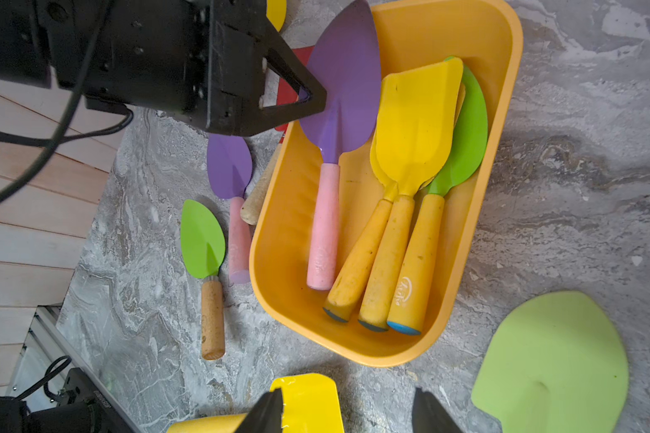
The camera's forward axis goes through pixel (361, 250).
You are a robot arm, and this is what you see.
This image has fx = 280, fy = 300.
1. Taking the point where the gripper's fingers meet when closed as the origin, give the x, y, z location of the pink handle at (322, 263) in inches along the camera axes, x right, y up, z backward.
(-0.9, 1.5, -5.7)
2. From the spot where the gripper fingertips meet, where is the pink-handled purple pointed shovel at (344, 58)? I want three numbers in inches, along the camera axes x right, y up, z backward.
(-0.2, 7.5, -5.0)
